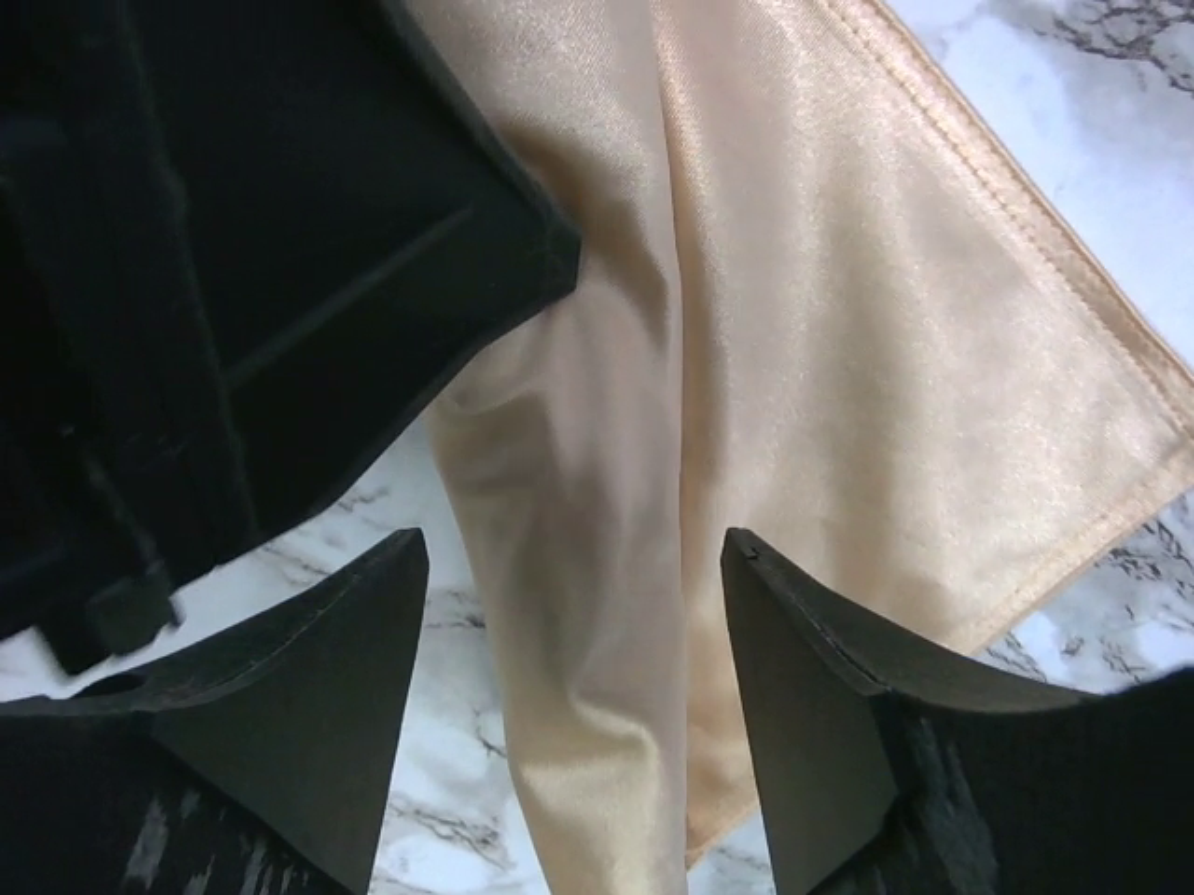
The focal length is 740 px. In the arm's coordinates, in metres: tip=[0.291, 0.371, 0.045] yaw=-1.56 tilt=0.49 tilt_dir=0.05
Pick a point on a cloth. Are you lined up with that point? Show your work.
Cloth: at (834, 340)
Going straight down, the gripper lands at: (573, 539)
Error right in the picture ≈ 0.056 m
Error up in the picture ≈ 0.036 m
Picture right, in the arm's axes = (cos(yaw), sin(yaw)) = (cos(-1.56), sin(-1.56)) = (0.011, -1.000)
Picture up, in the arm's axes = (-sin(yaw), cos(yaw)) = (1.000, 0.011)
Move = error right * picture right + error up * picture up = 0.056 * (0.011, -1.000) + 0.036 * (1.000, 0.011) = (0.037, -0.056) m
Goal = tip + move = (0.291, 0.371) + (0.037, -0.056) = (0.328, 0.315) m
Length of the move = sqrt(0.037^2 + (-0.056)^2) = 0.067 m
Lined up (within 0.02 m)? 0.067 >= 0.02, so no
